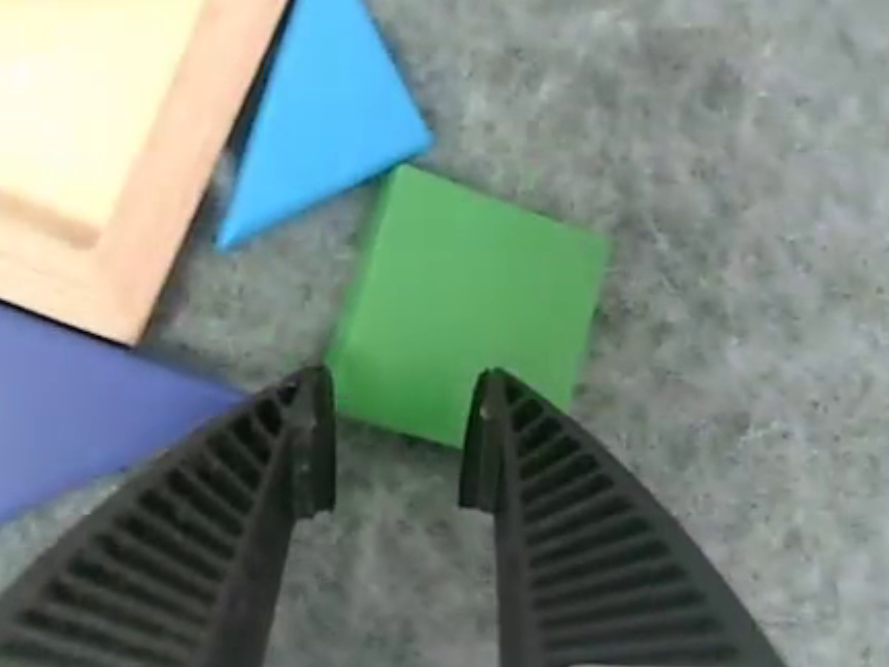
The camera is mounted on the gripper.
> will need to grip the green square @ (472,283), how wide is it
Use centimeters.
It measures about 3.5 centimeters.
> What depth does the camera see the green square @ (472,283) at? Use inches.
5.2 inches from the camera.
